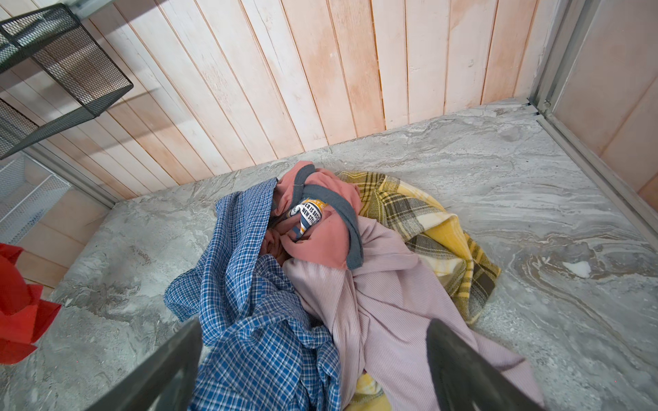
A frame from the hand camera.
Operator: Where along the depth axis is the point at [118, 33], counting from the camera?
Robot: Roughly 43 cm.
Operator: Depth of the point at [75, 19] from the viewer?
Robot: Roughly 38 cm.
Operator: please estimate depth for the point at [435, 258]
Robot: Roughly 27 cm.
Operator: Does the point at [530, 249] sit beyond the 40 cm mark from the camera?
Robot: No.
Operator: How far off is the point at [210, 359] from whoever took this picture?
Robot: Roughly 17 cm.
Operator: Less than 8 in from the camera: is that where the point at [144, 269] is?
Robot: No.
